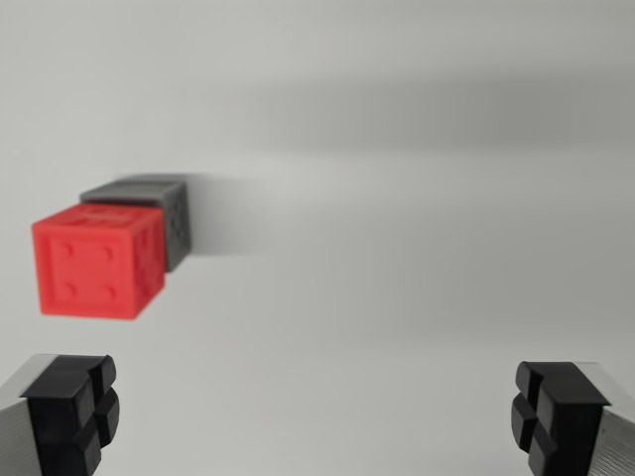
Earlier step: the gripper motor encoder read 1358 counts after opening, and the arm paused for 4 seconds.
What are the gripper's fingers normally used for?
They are normally used to grasp and hold objects so they can be picked up and moved.
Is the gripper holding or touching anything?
No, the gripper is open and there is nothing between its fingers.
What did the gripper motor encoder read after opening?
The gripper motor encoder read 1358 counts.
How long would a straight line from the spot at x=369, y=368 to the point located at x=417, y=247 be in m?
0.108 meters
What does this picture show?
A red cube and a dark grey cube sit close together on a plain light grey surface, with the two black-tipped fingers of an open gripper at the bottom corners.
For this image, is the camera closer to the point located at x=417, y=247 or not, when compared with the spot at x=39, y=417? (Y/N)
N
